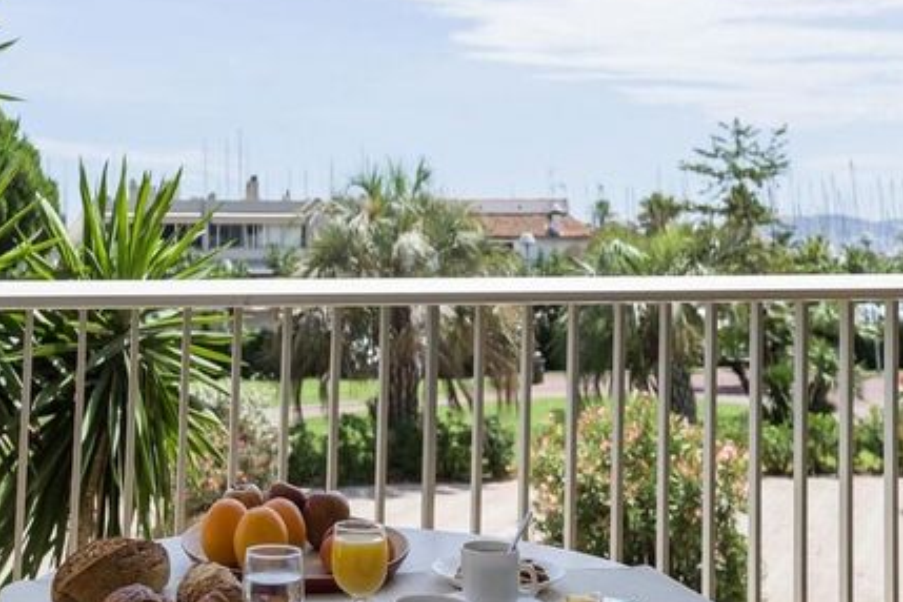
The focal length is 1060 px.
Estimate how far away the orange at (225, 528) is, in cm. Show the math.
Endpoints: (230, 498), (219, 564)
True size ~ 8.4 cm
Apparent size = sqrt((230 - 219)**2 + (564 - 498)**2) = 67 px
Depth = focal length * true size / apparent size = 1060 * 8.4 / 67 = 132.9 cm
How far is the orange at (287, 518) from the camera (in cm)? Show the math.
Endpoints: (274, 497), (305, 546)
True size ~ 7.5 cm
Apparent size = sqrt((305 - 274)**2 + (546 - 497)**2) = 58 px
Depth = focal length * true size / apparent size = 1060 * 7.5 / 58 = 137.1 cm
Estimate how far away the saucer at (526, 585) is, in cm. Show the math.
Endpoints: (432, 566), (563, 576)
True size ~ 16.8 cm
Apparent size = sqrt((563 - 432)**2 + (576 - 566)**2) = 131 px
Depth = focal length * true size / apparent size = 1060 * 16.8 / 131 = 135.9 cm
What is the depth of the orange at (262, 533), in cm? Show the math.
Endpoints: (233, 547), (286, 525)
True size ~ 7.0 cm
Apparent size = sqrt((286 - 233)**2 + (547 - 525)**2) = 57 px
Depth = focal length * true size / apparent size = 1060 * 7.0 / 57 = 130.2 cm
